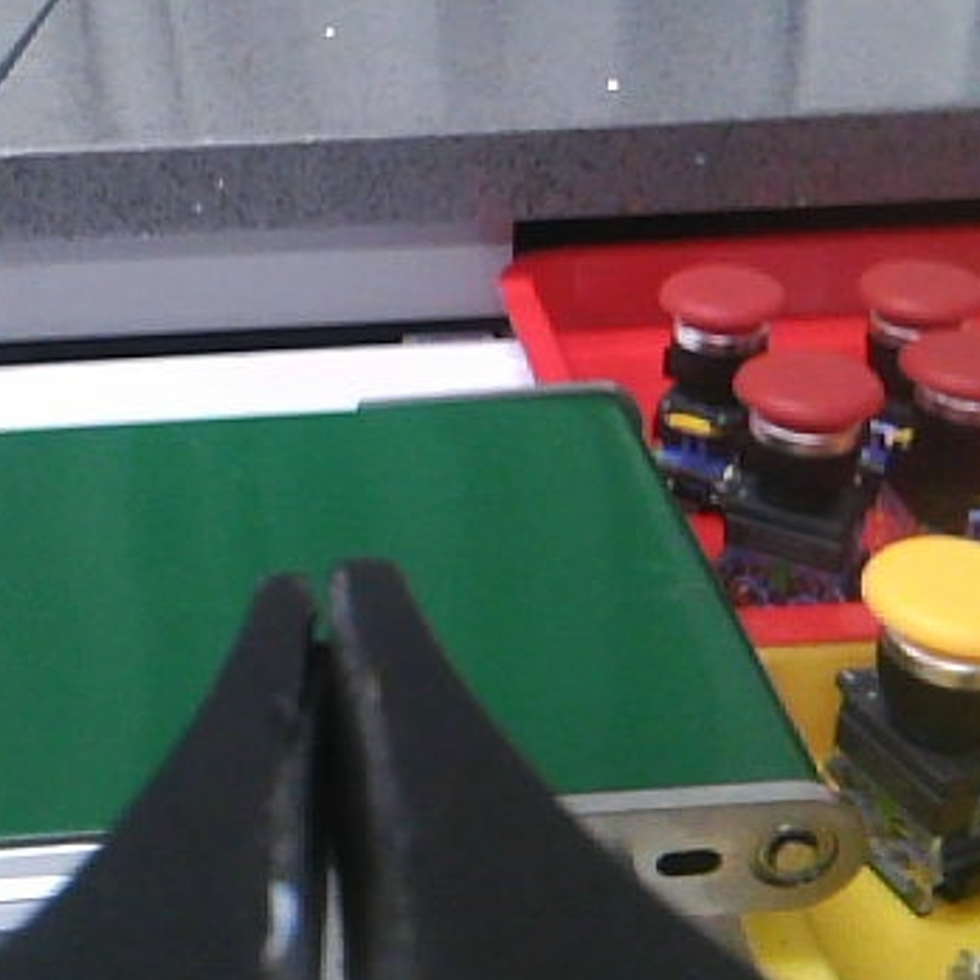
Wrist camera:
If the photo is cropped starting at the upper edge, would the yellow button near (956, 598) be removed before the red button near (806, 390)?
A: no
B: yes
A
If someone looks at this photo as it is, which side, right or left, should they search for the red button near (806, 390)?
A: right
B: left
A
